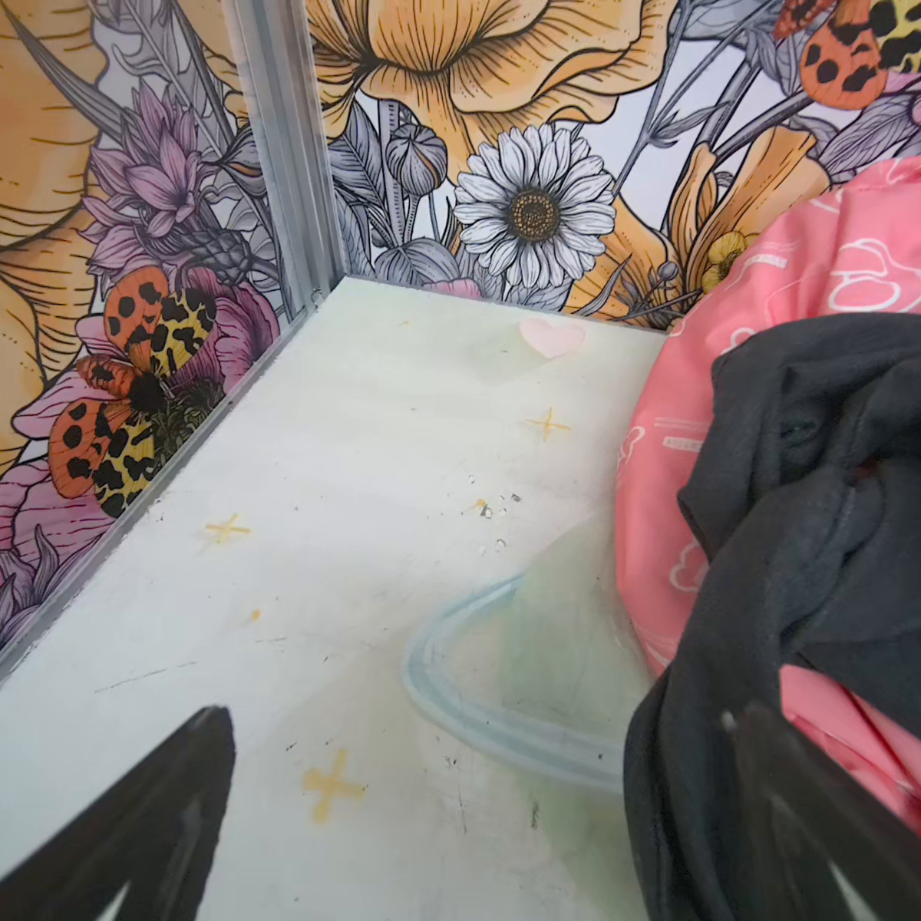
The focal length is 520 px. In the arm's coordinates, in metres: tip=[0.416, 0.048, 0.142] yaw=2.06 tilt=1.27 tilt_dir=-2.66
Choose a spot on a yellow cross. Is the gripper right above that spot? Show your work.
Yellow cross: pixel (329, 784)
Spot straight below the gripper: (473, 878)
Offset right in the image ≈ -0.056 m
Offset up in the image ≈ 0.027 m
Image right, in the arm's axes = (cos(yaw), sin(yaw)) = (cos(2.06), sin(2.06)) = (-0.470, 0.883)
Image up, in the arm's axes = (-sin(yaw), cos(yaw)) = (-0.883, -0.470)
Move = offset right * image right + offset up * image up = -0.056 * (-0.470, 0.883) + 0.027 * (-0.883, -0.470) = (0.002, -0.062) m
Goal = tip + move = (0.416, 0.048) + (0.002, -0.062) = (0.418, -0.014) m
Distance to move = sqrt(0.002^2 + (-0.062)^2) = 0.062 m
Lined up (within 0.02 m)? 0.062 >= 0.02, so no
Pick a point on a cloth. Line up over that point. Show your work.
Cloth: pixel (902, 567)
Spot straight below the gripper: (473, 878)
Offset right in the image ≈ 0.125 m
Offset up in the image ≈ 0.052 m
Image right, in the arm's axes = (cos(yaw), sin(yaw)) = (cos(2.06), sin(2.06)) = (-0.470, 0.883)
Image up, in the arm's axes = (-sin(yaw), cos(yaw)) = (-0.883, -0.470)
Move = offset right * image right + offset up * image up = 0.125 * (-0.470, 0.883) + 0.052 * (-0.883, -0.470) = (-0.105, 0.086) m
Goal = tip + move = (0.416, 0.048) + (-0.105, 0.086) = (0.311, 0.134) m
Distance to move = sqrt((-0.105)^2 + 0.086^2) = 0.136 m
Lined up already (within 0.02 m)? 0.136 >= 0.02, so no
